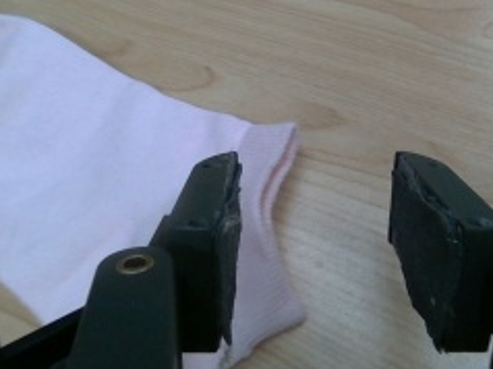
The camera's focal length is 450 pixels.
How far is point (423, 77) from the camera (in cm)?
15.1
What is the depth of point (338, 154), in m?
0.142
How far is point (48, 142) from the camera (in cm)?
16.0
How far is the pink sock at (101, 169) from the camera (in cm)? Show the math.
Real span ≈ 8.3 cm
Edges: (31, 308), (144, 85)
Span in the image = √((144 − 31)² + (308 − 85)²) = 250 px
Distance = focal length × real span ÷ span in the image = 450 × 8.3 ÷ 250 = 14.9 cm
